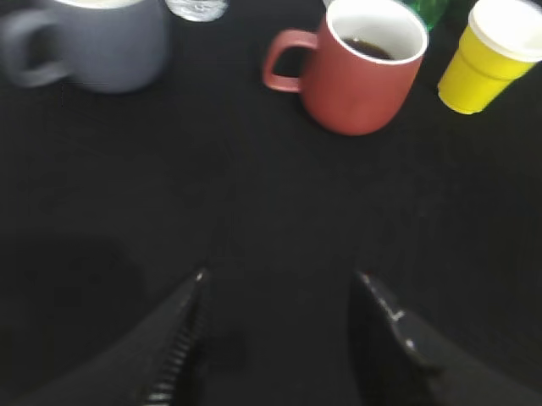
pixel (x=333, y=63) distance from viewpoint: 31.3 cm
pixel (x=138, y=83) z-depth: 34.3 cm
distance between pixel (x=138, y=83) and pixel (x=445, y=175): 27.0 cm
